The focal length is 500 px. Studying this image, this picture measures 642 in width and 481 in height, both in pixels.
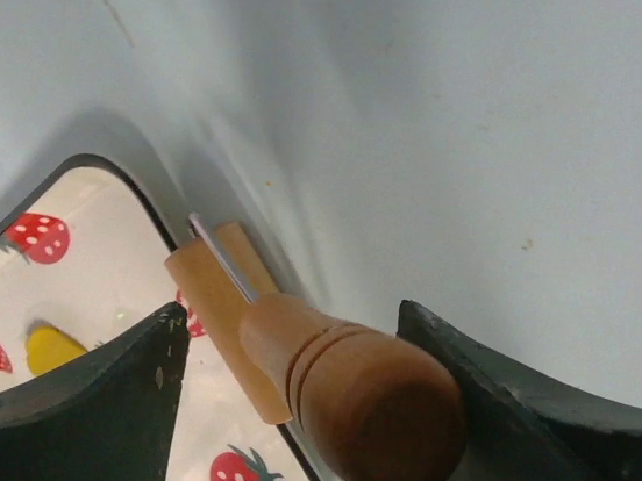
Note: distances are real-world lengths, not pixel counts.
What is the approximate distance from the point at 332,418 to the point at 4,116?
31.9 cm

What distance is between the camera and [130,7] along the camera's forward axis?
227 mm

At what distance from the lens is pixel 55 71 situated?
267 millimetres

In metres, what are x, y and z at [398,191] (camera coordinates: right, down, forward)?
(0.030, -0.019, 0.201)

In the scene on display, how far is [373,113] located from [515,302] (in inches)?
3.58

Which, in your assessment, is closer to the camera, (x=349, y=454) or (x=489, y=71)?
(x=349, y=454)

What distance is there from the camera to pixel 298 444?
273 millimetres

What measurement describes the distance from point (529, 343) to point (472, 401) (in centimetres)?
12.4

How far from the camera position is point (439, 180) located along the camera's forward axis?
19.2 centimetres

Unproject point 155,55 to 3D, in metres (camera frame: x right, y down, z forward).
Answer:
(-0.077, -0.086, 0.230)

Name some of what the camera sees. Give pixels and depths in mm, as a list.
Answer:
- wooden roller (343, 380): 86 mm
- dough (52, 347): 379 mm

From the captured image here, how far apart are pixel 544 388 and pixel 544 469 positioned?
0.024 m

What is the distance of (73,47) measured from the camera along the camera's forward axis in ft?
0.830

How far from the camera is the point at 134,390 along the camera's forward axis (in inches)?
3.78

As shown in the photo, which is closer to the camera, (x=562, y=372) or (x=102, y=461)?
(x=102, y=461)

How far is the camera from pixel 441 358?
4.21 inches

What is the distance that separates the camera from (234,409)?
0.306 meters
